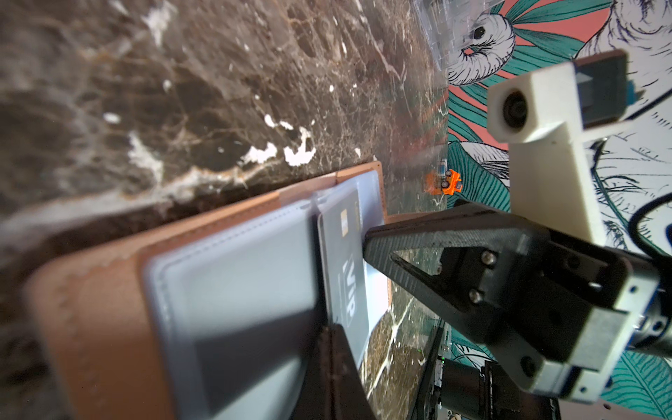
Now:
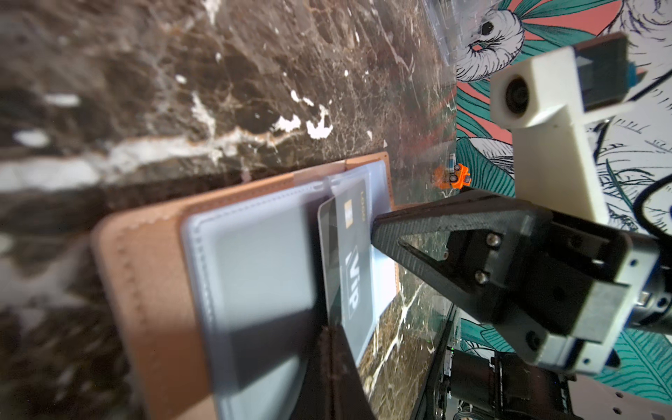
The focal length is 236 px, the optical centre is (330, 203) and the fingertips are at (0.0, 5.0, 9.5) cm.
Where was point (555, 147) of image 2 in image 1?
[553, 164]
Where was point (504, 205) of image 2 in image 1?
[500, 222]
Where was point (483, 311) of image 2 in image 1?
[477, 332]
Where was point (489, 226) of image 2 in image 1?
[484, 244]
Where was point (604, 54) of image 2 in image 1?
[604, 71]
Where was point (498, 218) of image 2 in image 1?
[494, 236]
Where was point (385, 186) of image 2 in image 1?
[377, 197]
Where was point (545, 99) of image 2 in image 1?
[544, 115]
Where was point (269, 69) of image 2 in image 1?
[237, 93]
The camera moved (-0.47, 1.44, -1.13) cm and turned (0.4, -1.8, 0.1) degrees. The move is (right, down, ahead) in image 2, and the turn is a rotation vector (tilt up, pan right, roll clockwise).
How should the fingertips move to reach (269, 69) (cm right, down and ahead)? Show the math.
In image 1: (237, 93)
Lens distortion: small
With the camera's turn undone = (237, 93) rotated by (-0.4, 1.8, -0.1) degrees = (246, 96)
Shift in y = 96 − 69 = 27 px
Pixels from centre = 96 − 203 = -107 px
Depth = (focal length × move down − pixels from centre × move ahead) / shift = (236 × 1.44 − (-107) × (-1.13)) / 27 = (339.84 − 120.91) / 27 = 218.93 / 27 = 8.1 cm
Right of the camera ≈ -2.1 cm
Down from the camera ≈ -4.3 cm
Offset = (right, down, depth) − fingertips = (-2.1, -4.3, 8.1) − (0.0, 5.0, 9.5) = (-2.1, -9.3, -1.4) cm
Between the fingers? no
